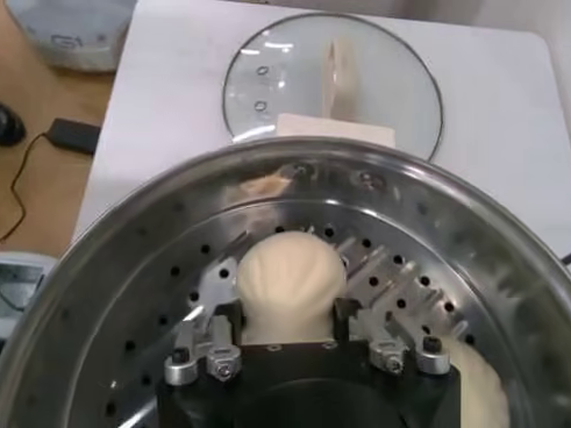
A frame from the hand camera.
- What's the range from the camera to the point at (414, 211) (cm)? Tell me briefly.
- In camera coordinates, the point at (414, 211) has a depth of 23.5 centimeters.
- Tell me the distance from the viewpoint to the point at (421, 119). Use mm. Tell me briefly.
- From the lens, the point at (421, 119) is about 509 millimeters away.
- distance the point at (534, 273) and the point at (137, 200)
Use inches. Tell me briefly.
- The 3D distance between the point at (534, 273) and the point at (137, 200) comes to 8.3 inches.
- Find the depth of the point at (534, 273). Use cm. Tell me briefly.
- The depth of the point at (534, 273) is 19.5 centimeters.
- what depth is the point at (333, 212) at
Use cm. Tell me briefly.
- From the lens, the point at (333, 212) is about 25.7 centimeters away.
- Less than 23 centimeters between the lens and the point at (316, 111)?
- no
